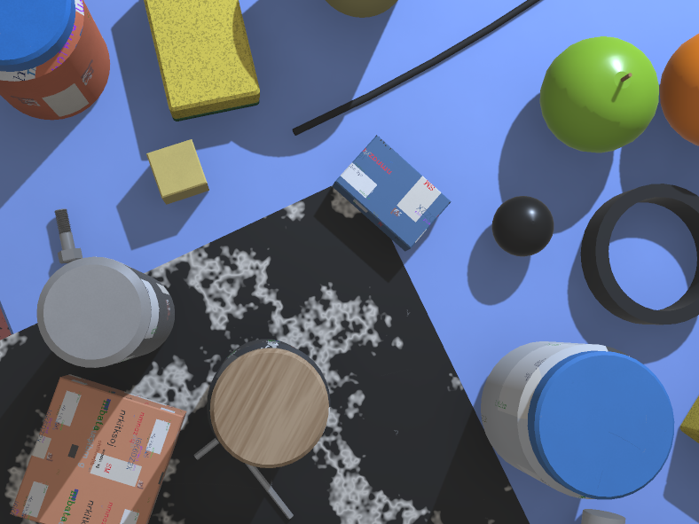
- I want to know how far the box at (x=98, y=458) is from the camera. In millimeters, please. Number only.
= 477
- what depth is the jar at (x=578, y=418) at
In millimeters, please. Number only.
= 442
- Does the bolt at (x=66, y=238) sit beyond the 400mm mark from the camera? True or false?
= true
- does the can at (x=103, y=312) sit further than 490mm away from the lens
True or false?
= false
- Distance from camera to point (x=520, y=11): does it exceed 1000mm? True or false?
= false
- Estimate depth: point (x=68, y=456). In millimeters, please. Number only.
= 475
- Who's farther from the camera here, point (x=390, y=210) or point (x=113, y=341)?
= point (x=390, y=210)
